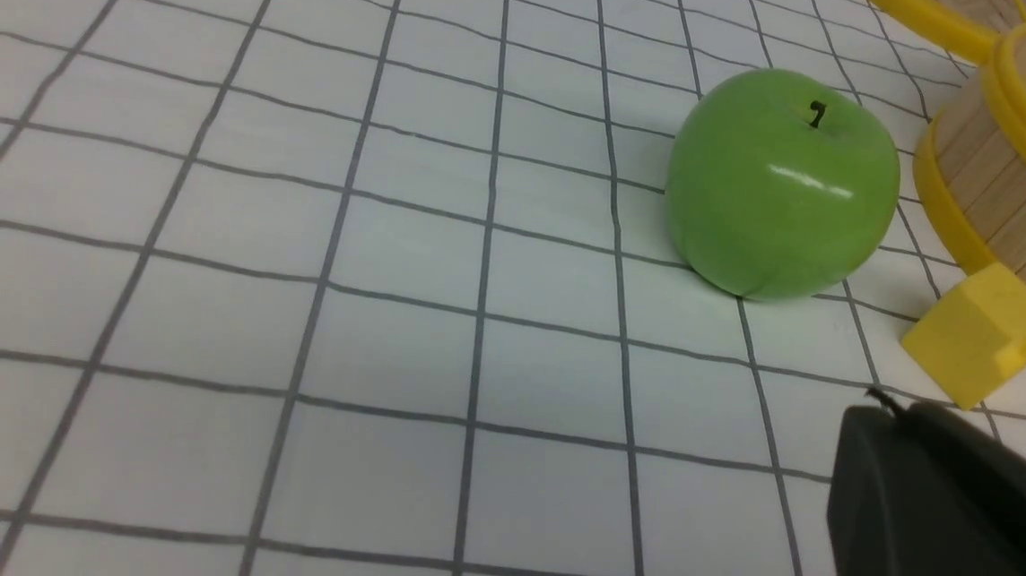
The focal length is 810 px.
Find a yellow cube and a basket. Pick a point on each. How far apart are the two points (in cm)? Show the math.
Yellow cube: pixel (982, 344), depth ≈ 28.4 cm
Basket: pixel (995, 191), depth ≈ 34.5 cm
Offset across the image ≈ 6.9 cm
Depth offset = 34.5 - 28.4 = 6.1 cm
Distance = sqrt(offset across the image^2 + depth offset^2) = sqrt(6.9^2 + 6.1^2) = 9.2 cm
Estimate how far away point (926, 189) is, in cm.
38.1
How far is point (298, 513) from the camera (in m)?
0.191
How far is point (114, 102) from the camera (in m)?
0.256
